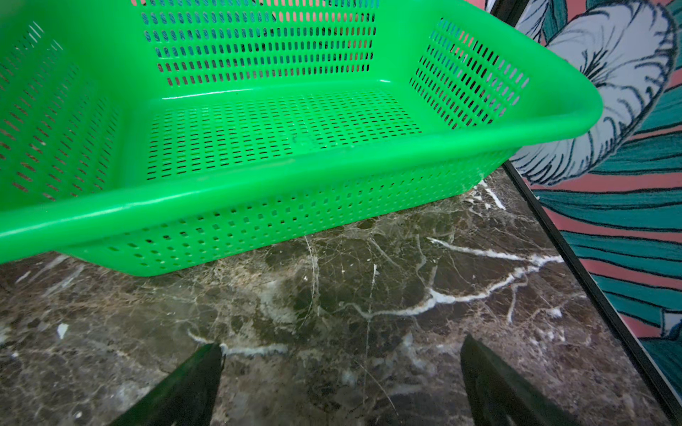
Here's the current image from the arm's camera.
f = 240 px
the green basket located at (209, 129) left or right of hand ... Left.
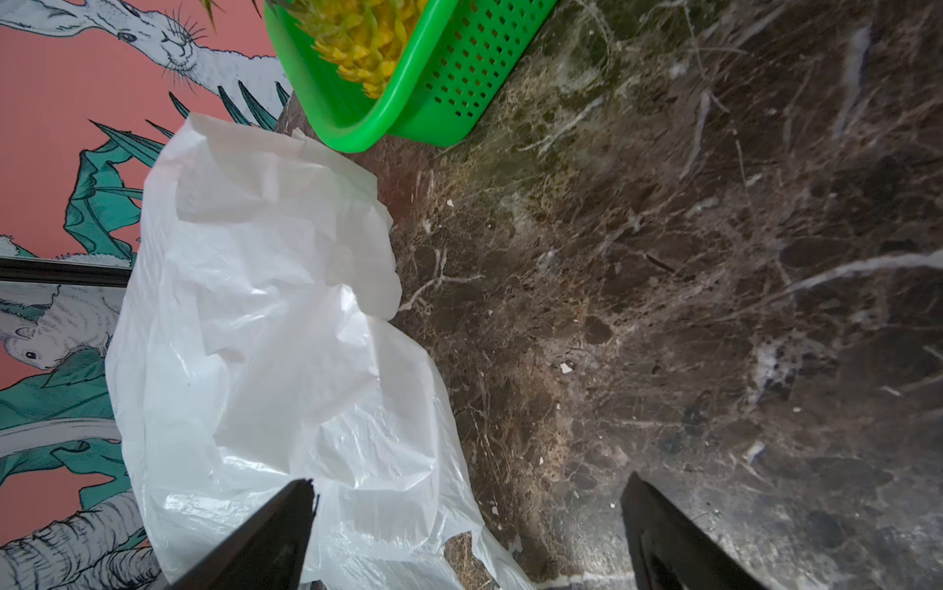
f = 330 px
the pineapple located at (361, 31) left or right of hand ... Left.
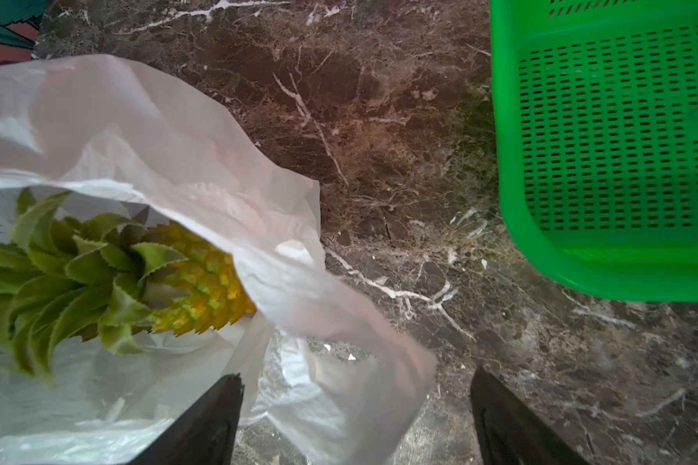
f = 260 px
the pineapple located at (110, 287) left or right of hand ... Left.
